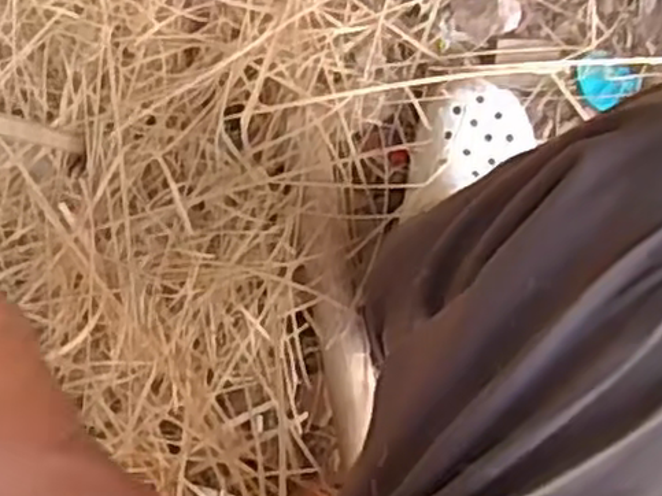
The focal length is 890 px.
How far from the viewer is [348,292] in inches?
28.53

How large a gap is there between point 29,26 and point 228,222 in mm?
232

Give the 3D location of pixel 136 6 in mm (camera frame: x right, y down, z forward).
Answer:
(-164, -201, 712)

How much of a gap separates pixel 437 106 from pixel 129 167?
0.879ft

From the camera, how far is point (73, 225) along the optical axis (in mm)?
718

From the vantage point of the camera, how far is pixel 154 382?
73.6 cm

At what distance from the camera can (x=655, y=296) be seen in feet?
1.206

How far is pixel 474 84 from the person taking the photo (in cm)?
76.9

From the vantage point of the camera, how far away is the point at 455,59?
796mm

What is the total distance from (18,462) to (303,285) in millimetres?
439

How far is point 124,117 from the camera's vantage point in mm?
724

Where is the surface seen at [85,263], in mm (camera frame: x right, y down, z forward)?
(-204, 12, 716)

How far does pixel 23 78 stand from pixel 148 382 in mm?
276

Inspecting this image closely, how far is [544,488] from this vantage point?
1.330 feet

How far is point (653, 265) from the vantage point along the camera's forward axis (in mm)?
367

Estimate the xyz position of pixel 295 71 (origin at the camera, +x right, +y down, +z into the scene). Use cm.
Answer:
(-3.2, -14.3, 71.0)
